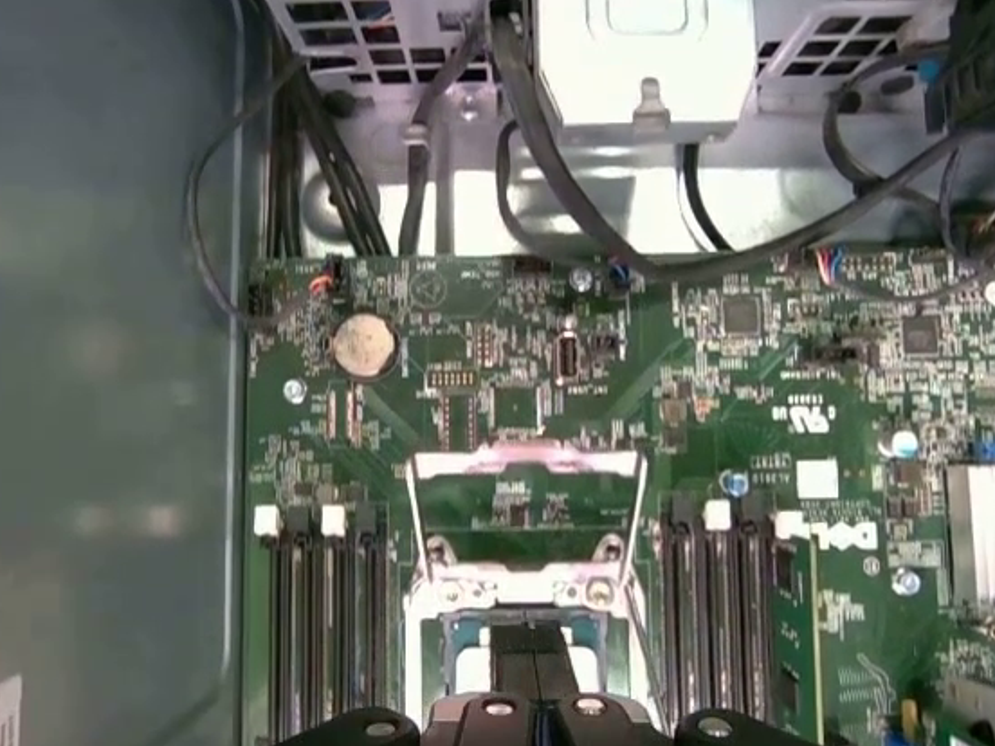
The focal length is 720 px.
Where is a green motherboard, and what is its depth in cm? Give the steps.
Pixel: (774, 399)
Edges: (249, 517), (949, 517)
Size in pixels = 949 − 249 = 700 px
Physical size ≈ 21.9 cm
Depth = focal length × physical size / size in pixels = 720 × 21.9 / 700 = 22.5 cm
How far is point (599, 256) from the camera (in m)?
0.237
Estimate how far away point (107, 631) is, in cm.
15.7
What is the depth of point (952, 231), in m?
0.231
